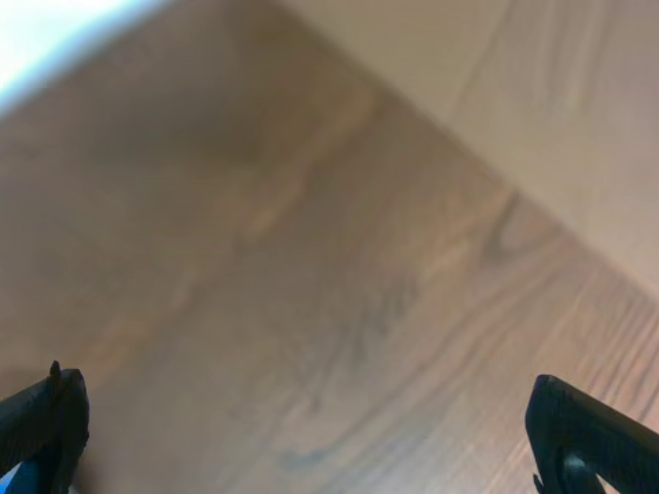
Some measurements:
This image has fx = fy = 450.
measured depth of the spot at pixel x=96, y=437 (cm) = 42.4
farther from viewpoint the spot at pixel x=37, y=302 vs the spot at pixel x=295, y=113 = spot at pixel x=295, y=113
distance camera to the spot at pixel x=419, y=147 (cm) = 55.4
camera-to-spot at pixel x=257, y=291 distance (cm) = 48.2
